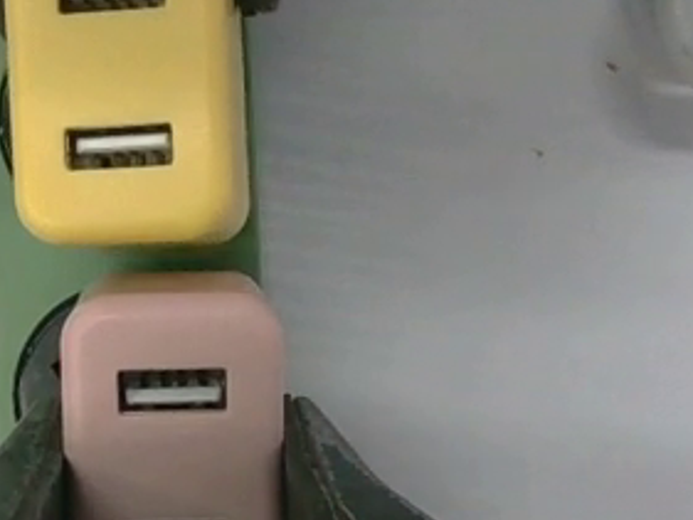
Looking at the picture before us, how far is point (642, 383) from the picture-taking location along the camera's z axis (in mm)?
216

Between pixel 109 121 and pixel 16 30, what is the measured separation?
0.015 metres

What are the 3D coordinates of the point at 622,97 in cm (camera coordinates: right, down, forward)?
(5.0, -3.0, 21.0)

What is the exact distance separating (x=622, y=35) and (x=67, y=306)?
0.382ft

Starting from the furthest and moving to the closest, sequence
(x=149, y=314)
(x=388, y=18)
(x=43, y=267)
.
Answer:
(x=388, y=18) → (x=43, y=267) → (x=149, y=314)

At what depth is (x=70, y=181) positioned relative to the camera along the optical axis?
0.395ft

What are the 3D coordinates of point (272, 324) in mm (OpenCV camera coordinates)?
(-9, 7, 121)

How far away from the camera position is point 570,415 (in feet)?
0.709

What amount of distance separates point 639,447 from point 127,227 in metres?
0.133

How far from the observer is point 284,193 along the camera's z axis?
206 millimetres

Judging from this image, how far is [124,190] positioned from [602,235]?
0.386 ft

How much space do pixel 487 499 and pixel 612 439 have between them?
27 mm

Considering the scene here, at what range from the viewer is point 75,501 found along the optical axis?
116 mm

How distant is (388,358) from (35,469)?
11.1cm

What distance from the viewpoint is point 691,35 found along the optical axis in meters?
0.175

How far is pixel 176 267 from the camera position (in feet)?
0.510

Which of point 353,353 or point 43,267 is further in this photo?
point 353,353

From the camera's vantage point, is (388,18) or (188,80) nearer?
(188,80)

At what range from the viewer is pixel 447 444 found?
0.214 metres

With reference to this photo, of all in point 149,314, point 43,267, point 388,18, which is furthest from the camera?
point 388,18

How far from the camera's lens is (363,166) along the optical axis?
0.679 ft

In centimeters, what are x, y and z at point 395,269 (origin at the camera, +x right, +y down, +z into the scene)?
(0.9, 0.2, 21.0)
